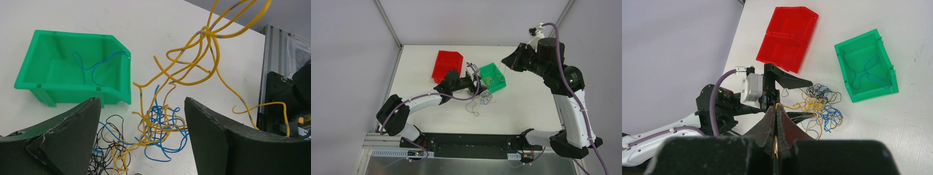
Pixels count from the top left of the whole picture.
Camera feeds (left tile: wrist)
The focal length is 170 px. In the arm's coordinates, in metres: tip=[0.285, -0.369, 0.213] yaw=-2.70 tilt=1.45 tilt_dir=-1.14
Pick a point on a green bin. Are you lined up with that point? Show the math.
Green bin: at (31, 76)
Going straight down, the gripper lands at: (126, 150)
Error right in the image: about -0.169 m
Error up in the image: about 0.098 m
Image right, in the arm's axes = (cos(yaw), sin(yaw)) = (cos(-2.70), sin(-2.70)) = (-0.904, -0.427)
Image up, in the arm's axes = (-sin(yaw), cos(yaw)) = (0.427, -0.904)
Move = error right * image right + error up * image up = -0.169 * (-0.904, -0.427) + 0.098 * (0.427, -0.904) = (0.195, -0.016) m
New position = tip + move = (0.285, -0.369) + (0.195, -0.016) = (0.480, -0.385) m
Length of the move = sqrt(0.195^2 + (-0.016)^2) = 0.196 m
Lined up (within 0.02 m)? 0.196 >= 0.02, so no
